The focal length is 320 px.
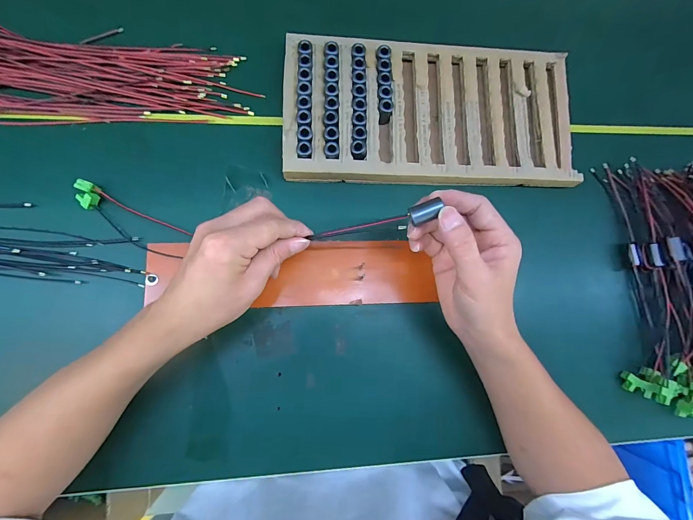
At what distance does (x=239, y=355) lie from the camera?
34.8 centimetres

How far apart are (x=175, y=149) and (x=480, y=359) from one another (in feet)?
1.309

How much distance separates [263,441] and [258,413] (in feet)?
0.097

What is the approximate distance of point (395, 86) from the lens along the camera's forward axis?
0.385m

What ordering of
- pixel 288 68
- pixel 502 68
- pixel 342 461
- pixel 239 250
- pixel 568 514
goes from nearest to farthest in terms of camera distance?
1. pixel 239 250
2. pixel 568 514
3. pixel 342 461
4. pixel 288 68
5. pixel 502 68

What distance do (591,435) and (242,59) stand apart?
561mm

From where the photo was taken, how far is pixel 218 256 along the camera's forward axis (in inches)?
9.36

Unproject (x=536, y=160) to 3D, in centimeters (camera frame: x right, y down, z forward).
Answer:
(23.6, -12.3, 40.1)

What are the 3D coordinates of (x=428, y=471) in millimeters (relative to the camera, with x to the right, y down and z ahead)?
(100, 258, 396)

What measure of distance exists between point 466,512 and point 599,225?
1.246 feet

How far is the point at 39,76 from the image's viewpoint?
0.352 meters

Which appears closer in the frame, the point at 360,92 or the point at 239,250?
the point at 239,250

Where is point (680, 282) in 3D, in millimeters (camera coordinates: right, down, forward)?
(399, 27, 386)

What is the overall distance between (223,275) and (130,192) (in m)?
0.203

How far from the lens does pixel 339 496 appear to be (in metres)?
0.308

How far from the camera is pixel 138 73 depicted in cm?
37.2

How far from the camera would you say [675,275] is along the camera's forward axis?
387 millimetres

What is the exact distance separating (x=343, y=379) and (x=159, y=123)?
36.0 centimetres

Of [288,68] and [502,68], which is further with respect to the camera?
[502,68]

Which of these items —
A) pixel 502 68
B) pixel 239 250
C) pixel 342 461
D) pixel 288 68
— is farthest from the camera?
pixel 502 68

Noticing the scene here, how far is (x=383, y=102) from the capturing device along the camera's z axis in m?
0.376

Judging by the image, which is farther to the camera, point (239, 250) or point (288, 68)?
point (288, 68)

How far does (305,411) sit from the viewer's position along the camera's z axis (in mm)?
350
